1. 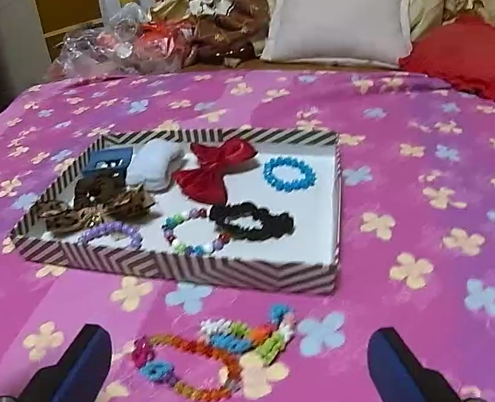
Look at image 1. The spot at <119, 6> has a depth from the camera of 1244 mm.
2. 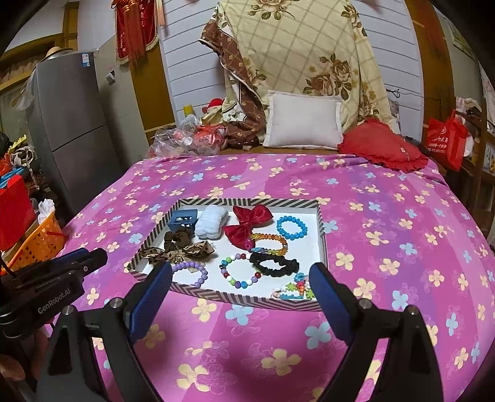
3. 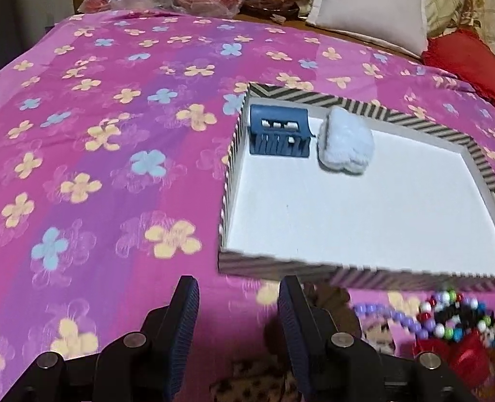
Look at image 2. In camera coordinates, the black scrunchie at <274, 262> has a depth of 304 mm.
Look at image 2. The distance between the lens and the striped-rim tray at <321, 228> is 309 mm.
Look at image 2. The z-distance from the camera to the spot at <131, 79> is 1112 mm.
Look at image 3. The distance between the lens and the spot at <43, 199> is 240 mm.
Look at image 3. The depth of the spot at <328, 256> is 231 mm.
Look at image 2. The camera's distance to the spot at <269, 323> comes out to 220 mm.
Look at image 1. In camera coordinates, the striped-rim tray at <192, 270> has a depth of 297 mm.
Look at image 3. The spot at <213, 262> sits 221 mm from the camera.
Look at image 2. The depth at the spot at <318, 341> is 183 mm.
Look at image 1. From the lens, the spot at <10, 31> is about 1406 mm away.
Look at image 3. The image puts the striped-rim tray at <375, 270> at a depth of 185 mm.
